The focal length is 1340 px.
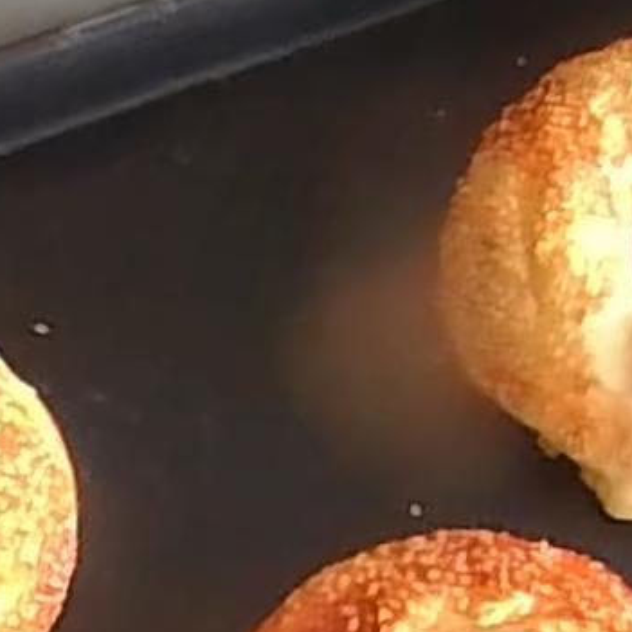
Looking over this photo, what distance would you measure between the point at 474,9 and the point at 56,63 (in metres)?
0.12

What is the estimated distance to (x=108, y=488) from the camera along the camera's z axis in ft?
1.05

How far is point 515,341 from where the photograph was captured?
0.30m

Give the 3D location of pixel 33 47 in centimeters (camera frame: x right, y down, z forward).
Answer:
(-7.5, -7.1, 35.5)

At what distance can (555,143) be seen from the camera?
1.014 ft

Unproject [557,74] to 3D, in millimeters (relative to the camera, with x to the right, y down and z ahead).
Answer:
(60, -60, 328)

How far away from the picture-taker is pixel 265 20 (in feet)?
1.21

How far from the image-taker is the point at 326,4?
0.38m

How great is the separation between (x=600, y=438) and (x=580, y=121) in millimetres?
75

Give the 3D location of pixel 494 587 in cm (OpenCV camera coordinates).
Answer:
(3.6, 5.4, 26.9)

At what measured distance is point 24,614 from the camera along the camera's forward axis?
0.937ft

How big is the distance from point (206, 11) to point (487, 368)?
0.422ft

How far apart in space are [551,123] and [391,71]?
0.315 ft

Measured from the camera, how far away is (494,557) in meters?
0.28

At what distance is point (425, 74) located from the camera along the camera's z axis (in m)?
0.40

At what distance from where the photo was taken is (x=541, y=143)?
1.019ft
